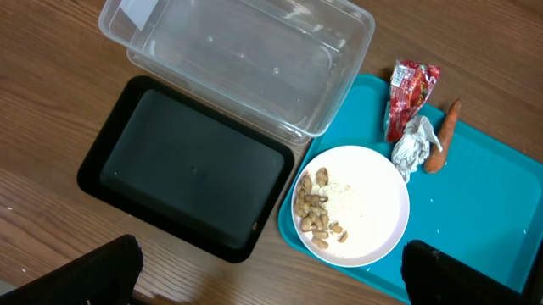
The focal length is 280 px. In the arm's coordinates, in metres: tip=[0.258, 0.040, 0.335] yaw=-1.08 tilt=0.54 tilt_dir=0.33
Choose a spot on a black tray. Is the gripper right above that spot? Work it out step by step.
Black tray: pixel (180, 165)
Spot straight below the gripper: (250, 190)
Offset right in the image: about -0.109 m
Offset up in the image: about 0.038 m
Image right, in the arm's axes = (cos(yaw), sin(yaw)) = (cos(-1.08), sin(-1.08)) = (0.471, -0.882)
Image up, in the arm's axes = (-sin(yaw), cos(yaw)) = (0.882, 0.471)
Move = offset right * image right + offset up * image up = -0.109 * (0.471, -0.882) + 0.038 * (0.882, 0.471) = (-0.018, 0.114) m
Target = tip + move = (0.258, 0.040) + (-0.018, 0.114) = (0.240, 0.154) m
Length of the move = sqrt((-0.018)^2 + 0.114^2) = 0.115 m
Lined up (within 0.02 m)? 0.115 >= 0.02, so no
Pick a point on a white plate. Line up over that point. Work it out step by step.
White plate: pixel (361, 169)
Spot straight below the gripper: (250, 190)
Offset right in the image: about 0.176 m
Offset up in the image: about 0.034 m
Image right, in the arm's axes = (cos(yaw), sin(yaw)) = (cos(-1.08), sin(-1.08)) = (0.471, -0.882)
Image up, in the arm's axes = (-sin(yaw), cos(yaw)) = (0.882, 0.471)
Move = offset right * image right + offset up * image up = 0.176 * (0.471, -0.882) + 0.034 * (0.882, 0.471) = (0.113, -0.139) m
Target = tip + move = (0.258, 0.040) + (0.113, -0.139) = (0.371, -0.099) m
Length of the move = sqrt(0.113^2 + (-0.139)^2) = 0.179 m
Already lined up (within 0.02 m)? 0.179 >= 0.02, so no
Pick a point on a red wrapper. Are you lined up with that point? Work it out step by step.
Red wrapper: pixel (416, 76)
Spot straight below the gripper: (250, 190)
Offset right in the image: about 0.252 m
Offset up in the image: about 0.178 m
Image right, in the arm's axes = (cos(yaw), sin(yaw)) = (cos(-1.08), sin(-1.08)) = (0.471, -0.882)
Image up, in the arm's axes = (-sin(yaw), cos(yaw)) = (0.882, 0.471)
Move = offset right * image right + offset up * image up = 0.252 * (0.471, -0.882) + 0.178 * (0.882, 0.471) = (0.276, -0.138) m
Target = tip + move = (0.258, 0.040) + (0.276, -0.138) = (0.534, -0.098) m
Length of the move = sqrt(0.276^2 + (-0.138)^2) = 0.309 m
Lined up (within 0.02 m)? 0.309 >= 0.02, so no
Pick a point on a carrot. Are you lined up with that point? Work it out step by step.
Carrot: pixel (434, 163)
Spot straight below the gripper: (250, 190)
Offset right in the image: about 0.291 m
Offset up in the image: about 0.044 m
Image right, in the arm's axes = (cos(yaw), sin(yaw)) = (cos(-1.08), sin(-1.08)) = (0.471, -0.882)
Image up, in the arm's axes = (-sin(yaw), cos(yaw)) = (0.882, 0.471)
Move = offset right * image right + offset up * image up = 0.291 * (0.471, -0.882) + 0.044 * (0.882, 0.471) = (0.176, -0.236) m
Target = tip + move = (0.258, 0.040) + (0.176, -0.236) = (0.434, -0.196) m
Length of the move = sqrt(0.176^2 + (-0.236)^2) = 0.294 m
Lined up (within 0.02 m)? 0.294 >= 0.02, so no
